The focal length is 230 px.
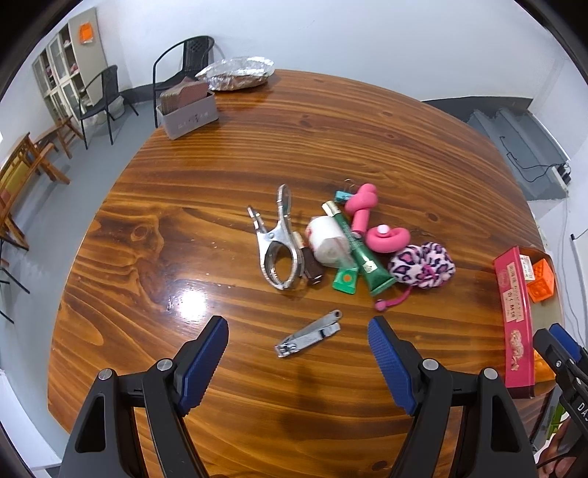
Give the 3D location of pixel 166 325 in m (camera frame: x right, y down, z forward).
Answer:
(-0.143, 0.073, 0.209)

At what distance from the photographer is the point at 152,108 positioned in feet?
5.363

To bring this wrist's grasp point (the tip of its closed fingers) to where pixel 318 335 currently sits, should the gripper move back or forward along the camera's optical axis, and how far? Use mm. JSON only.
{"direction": "forward", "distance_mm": 79}

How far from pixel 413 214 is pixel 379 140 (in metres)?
0.178

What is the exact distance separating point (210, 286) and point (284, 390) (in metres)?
0.133

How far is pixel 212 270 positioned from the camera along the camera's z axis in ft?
0.787

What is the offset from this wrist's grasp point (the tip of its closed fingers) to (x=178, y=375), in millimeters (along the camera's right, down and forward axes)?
(-44, 8, -63)

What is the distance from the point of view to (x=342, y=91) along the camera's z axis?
463mm

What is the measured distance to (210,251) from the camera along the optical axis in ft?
0.817

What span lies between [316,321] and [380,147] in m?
0.328

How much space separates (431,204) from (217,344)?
1.163 ft

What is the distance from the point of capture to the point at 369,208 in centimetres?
23.5

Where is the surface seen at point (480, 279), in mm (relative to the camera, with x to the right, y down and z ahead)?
(276, 32, 260)

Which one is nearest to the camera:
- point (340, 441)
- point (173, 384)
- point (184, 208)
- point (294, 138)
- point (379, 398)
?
point (173, 384)

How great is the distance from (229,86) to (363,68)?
1.469 metres

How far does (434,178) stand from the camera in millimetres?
340

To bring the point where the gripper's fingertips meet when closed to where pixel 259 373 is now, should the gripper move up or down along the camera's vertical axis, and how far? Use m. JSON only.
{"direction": "down", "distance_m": 0.077}

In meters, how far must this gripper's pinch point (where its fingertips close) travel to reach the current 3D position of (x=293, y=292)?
0.106

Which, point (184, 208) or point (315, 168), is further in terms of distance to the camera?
point (315, 168)

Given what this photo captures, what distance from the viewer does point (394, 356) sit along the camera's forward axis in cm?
8.1

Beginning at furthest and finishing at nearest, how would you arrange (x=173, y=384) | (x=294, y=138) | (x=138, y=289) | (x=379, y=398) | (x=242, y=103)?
(x=242, y=103) → (x=294, y=138) → (x=138, y=289) → (x=379, y=398) → (x=173, y=384)

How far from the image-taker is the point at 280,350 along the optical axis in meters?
0.197

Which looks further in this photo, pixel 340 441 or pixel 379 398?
pixel 379 398

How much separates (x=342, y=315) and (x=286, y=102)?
0.444 meters

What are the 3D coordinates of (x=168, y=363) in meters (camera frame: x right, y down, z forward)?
(-0.051, 0.041, 0.072)

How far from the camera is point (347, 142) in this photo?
354mm

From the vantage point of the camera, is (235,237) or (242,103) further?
(242,103)
